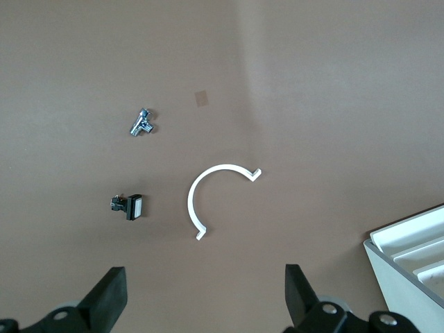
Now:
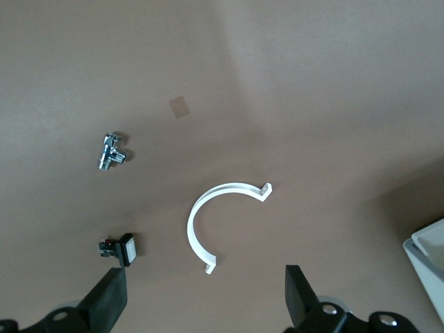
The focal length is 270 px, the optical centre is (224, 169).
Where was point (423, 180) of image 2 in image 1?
[381, 188]
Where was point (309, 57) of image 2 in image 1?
[301, 79]
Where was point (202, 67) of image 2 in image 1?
[224, 72]
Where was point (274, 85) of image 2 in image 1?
[273, 94]
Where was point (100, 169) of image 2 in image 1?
[130, 134]
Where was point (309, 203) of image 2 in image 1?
[290, 193]
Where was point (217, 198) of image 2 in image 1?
[216, 173]
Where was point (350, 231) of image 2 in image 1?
[321, 223]
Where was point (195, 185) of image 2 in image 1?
[202, 162]
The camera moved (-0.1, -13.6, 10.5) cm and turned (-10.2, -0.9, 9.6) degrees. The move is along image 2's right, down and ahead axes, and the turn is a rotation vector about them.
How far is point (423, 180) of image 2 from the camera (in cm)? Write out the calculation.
Same point in image 1: (381, 188)
Lens distortion: small
Without the rotation = (381, 188) rotated by (10.2, 0.9, -9.6) degrees = (386, 112)
Parallax in y = 112 - 180 = -68 px
Pixels from centre = 112 - 169 = -57 px
Depth = (focal length * move down - pixels from centre * move ahead) / parallax = (270 * (-13.6) - (-57) * 10.5) / (-68) = (-3672 - (-598.5)) / (-68) = -3073.5 / (-68) = 45.2 cm
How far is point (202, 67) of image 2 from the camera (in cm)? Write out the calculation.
Same point in image 1: (224, 72)
Lens distortion: small
Without the rotation = (224, 72) rotated by (10.2, 0.9, -9.6) degrees = (207, 15)
Parallax in y = 15 - 67 = -52 px
Pixels from centre = 15 - 169 = -154 px
Depth = (focal length * move down - pixels from centre * move ahead) / parallax = (270 * (-13.6) - (-154) * 10.5) / (-52) = (-3672 - (-1617)) / (-52) = -2055 / (-52) = 39.5 cm
